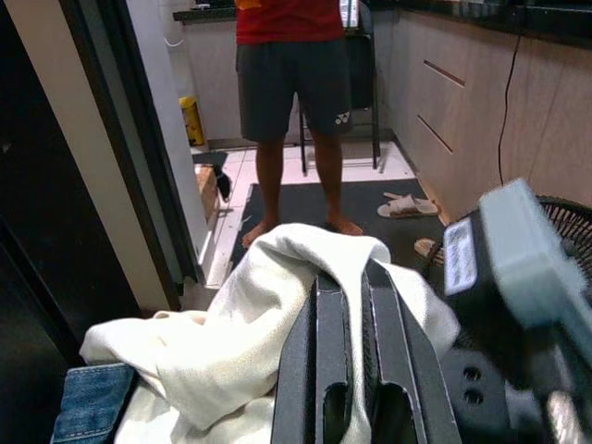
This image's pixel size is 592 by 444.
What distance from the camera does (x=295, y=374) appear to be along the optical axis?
7.3 centimetres

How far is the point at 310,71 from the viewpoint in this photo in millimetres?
1117

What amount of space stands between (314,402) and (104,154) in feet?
3.131

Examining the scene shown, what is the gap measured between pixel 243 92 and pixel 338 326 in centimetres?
116.8

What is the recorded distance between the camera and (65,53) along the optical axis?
780 mm

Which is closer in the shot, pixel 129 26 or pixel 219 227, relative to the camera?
pixel 129 26

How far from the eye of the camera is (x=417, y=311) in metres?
0.094

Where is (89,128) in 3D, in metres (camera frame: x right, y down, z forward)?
(-0.473, -0.214, 0.857)

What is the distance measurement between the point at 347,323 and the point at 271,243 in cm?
3.9

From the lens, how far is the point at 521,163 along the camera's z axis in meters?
0.987

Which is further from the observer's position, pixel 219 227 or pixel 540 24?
pixel 219 227

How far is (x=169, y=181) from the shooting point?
1.036 metres

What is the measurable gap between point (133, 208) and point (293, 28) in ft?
2.169

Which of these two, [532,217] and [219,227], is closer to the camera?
[532,217]

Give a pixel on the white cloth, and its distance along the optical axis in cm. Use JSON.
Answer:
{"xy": [258, 314], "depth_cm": 11.9}

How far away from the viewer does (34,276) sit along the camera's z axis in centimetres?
26.1

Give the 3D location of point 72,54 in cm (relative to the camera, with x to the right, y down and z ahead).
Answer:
(-46.6, -34.9, 78.2)

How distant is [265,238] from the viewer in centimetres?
11.6
